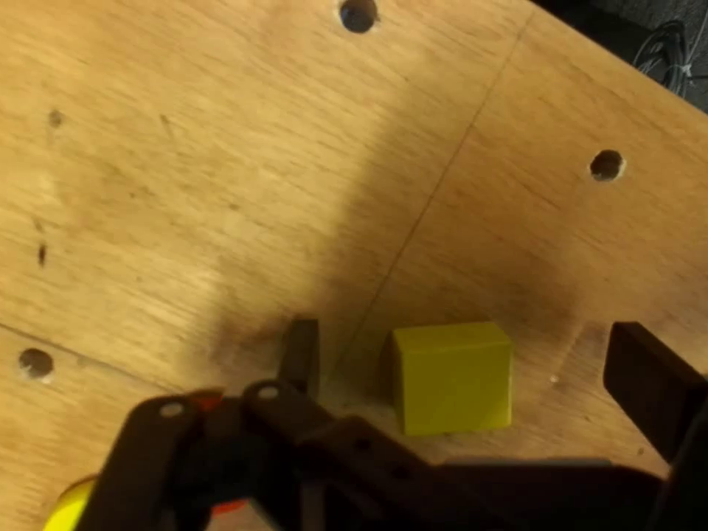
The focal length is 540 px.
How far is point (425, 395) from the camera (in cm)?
14.4
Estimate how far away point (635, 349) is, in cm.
14.4
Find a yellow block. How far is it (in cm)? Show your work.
Pixel: (453, 387)
Endpoints: (445, 324), (454, 433)
Size in the image = sqrt((454 - 445)**2 + (433 - 324)**2) = 109 px
Actual size ~ 3.0 cm
Distance = focal length * actual size / size in the image = 540 * 3.0 / 109 = 14.9 cm
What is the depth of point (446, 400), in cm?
14.5
